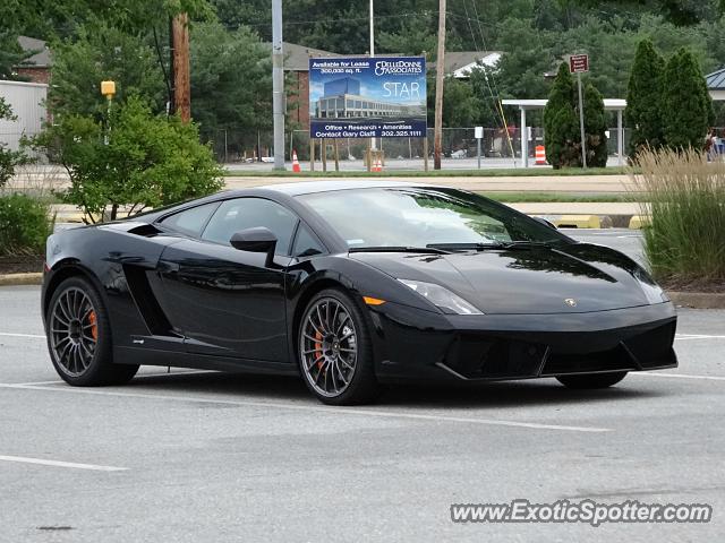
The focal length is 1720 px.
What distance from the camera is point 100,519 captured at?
261 inches

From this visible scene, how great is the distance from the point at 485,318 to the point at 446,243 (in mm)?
941

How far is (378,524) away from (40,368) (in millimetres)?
6384

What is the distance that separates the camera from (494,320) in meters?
9.24

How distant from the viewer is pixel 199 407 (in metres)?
10.0

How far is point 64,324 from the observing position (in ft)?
37.2

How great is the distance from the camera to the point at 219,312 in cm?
1041

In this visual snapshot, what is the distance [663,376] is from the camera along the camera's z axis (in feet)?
35.7

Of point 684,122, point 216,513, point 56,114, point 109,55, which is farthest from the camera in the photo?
point 109,55

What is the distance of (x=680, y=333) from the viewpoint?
13586 millimetres

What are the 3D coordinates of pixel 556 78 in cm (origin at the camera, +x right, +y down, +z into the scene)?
(558, -555, 4950)

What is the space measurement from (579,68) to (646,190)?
2421 cm

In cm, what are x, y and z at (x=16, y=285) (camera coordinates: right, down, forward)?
(-401, 16, 1997)

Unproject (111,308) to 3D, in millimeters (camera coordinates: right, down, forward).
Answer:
(-1605, 236, 11023)

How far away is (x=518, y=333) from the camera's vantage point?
364 inches

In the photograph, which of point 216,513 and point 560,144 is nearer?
point 216,513

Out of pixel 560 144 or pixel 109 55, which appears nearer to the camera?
pixel 560 144

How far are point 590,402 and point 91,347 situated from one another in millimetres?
3409

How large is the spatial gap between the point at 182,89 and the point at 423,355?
21683 mm

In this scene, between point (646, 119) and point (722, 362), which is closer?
point (722, 362)

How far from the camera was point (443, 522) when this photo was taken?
20.9ft

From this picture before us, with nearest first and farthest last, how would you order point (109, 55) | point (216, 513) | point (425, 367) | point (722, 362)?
point (216, 513) → point (425, 367) → point (722, 362) → point (109, 55)

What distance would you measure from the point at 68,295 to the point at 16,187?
10.7m
